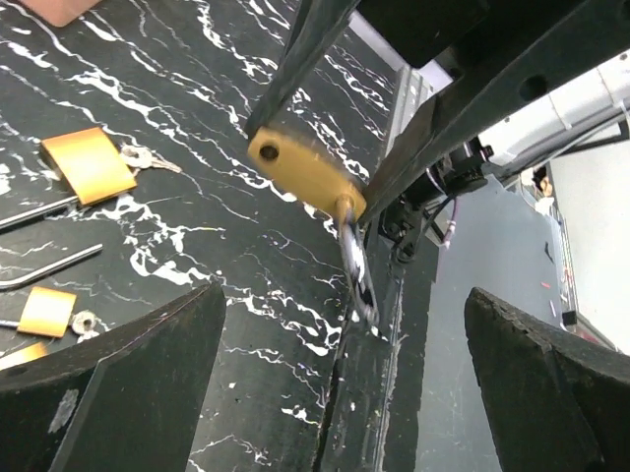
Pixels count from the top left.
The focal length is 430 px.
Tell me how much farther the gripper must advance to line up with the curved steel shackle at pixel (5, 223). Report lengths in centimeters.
10.8 cm more.
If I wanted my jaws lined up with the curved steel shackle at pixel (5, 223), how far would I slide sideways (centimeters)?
22.8 cm to the left to line up with the curved steel shackle at pixel (5, 223).
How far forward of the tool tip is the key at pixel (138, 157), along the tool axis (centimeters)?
20.5 cm from the fingertips.
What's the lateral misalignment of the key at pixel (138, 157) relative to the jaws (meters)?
0.177 m to the left, more or less.
